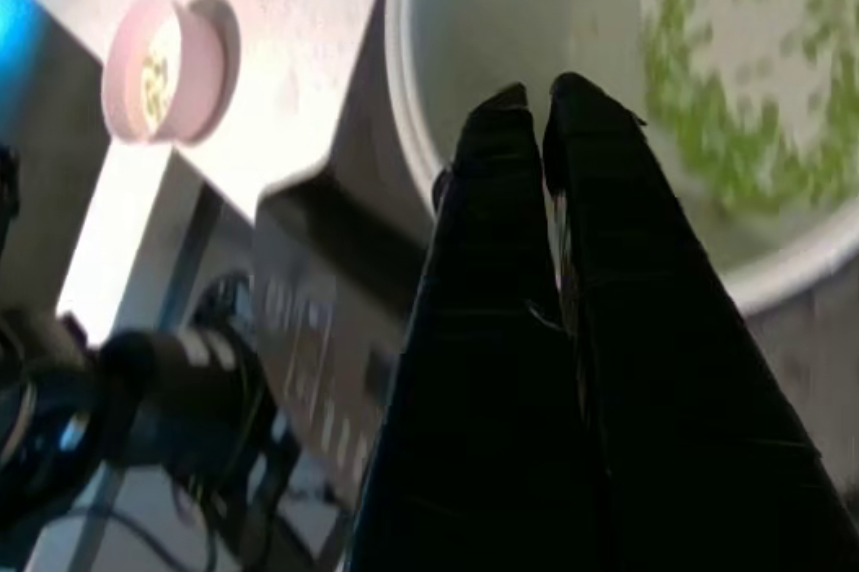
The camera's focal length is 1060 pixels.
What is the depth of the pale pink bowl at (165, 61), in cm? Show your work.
Real size ≈ 11.1 cm
Opposite edges: (153, 140), (175, 2)
Apparent size = √((175 - 153)² + (140 - 2)²) = 140 px
Distance = focal length · real size / apparent size = 1060 · 11.1 / 140 = 84.0 cm
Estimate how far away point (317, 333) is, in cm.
37.3
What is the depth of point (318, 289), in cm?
37.3
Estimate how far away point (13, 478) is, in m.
0.579
